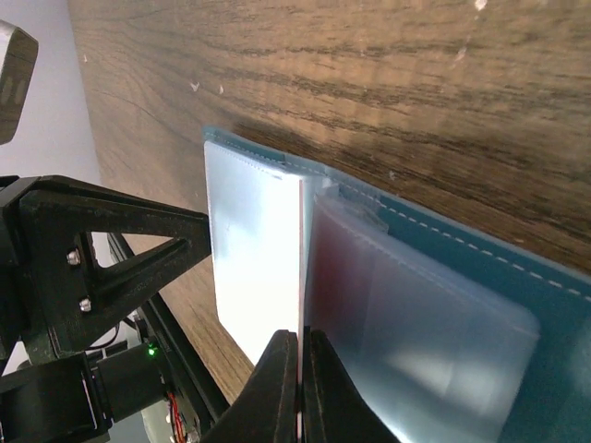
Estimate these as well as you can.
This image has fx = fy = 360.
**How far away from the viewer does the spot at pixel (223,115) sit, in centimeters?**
16.1

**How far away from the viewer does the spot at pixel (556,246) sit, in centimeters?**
6.6

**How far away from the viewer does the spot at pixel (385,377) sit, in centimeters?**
9.9

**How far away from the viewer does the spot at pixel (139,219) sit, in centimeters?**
15.5

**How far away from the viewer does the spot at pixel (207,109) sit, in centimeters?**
17.3

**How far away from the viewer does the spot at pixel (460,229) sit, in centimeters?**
8.0

